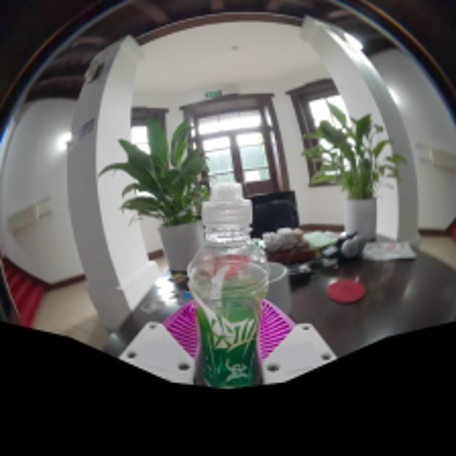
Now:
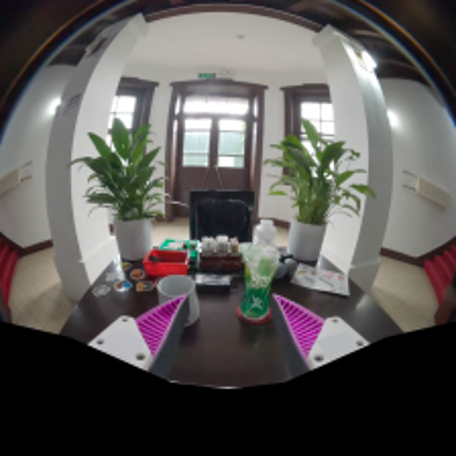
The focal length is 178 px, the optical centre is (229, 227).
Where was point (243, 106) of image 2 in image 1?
[255, 118]
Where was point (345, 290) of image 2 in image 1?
[411, 253]
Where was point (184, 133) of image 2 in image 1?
[204, 155]
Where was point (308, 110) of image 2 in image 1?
[317, 108]
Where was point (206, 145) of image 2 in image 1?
[229, 163]
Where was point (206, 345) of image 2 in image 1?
hidden
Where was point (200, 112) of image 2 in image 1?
[216, 132]
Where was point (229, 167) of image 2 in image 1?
[256, 181]
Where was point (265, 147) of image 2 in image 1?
[287, 153]
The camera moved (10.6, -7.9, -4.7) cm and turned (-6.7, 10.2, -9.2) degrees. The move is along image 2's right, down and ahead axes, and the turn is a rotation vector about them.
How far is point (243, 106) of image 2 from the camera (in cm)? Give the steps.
In image 1: (255, 118)
Lens distortion: too large to triangulate
Depth: about 315.8 cm
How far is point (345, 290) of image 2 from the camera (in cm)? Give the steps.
In image 1: (411, 253)
Lens distortion: too large to triangulate
Depth: about 46.2 cm
